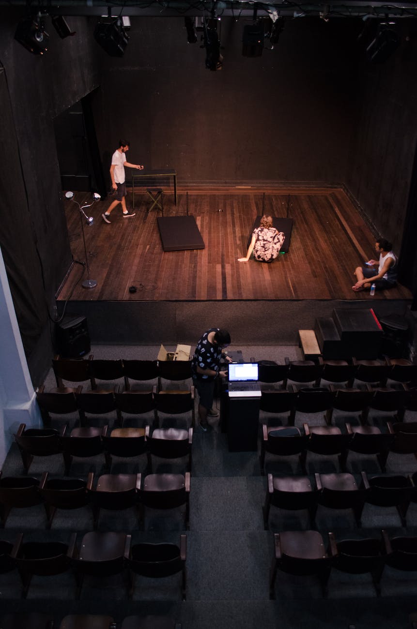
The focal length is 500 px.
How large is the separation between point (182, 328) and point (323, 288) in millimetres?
2196

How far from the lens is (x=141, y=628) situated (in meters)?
3.50

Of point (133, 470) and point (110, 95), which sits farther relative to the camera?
point (110, 95)

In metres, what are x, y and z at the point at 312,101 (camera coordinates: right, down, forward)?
(2.27, -4.63, 10.87)

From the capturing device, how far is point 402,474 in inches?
198

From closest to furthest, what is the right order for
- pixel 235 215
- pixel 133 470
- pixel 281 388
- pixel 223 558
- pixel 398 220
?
pixel 223 558
pixel 133 470
pixel 281 388
pixel 398 220
pixel 235 215

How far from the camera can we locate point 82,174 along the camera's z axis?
35.4ft

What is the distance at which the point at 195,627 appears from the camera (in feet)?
12.4

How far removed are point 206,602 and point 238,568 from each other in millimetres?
395

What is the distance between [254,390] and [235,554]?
151 centimetres

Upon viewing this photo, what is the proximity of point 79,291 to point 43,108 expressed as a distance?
254cm

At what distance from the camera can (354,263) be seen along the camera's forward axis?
820 centimetres

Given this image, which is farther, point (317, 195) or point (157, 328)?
point (317, 195)

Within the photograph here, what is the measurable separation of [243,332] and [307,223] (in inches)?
137

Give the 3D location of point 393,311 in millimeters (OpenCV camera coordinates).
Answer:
(2715, -39, 7305)

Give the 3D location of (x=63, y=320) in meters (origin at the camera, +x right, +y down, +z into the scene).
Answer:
(-1.93, 0.08, 6.66)

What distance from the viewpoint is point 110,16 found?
5.75m

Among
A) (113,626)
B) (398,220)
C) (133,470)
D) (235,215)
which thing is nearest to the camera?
(113,626)

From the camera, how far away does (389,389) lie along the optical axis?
561cm

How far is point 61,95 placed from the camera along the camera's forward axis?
753 cm

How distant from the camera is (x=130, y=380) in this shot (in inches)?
255

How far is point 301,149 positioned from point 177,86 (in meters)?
3.06
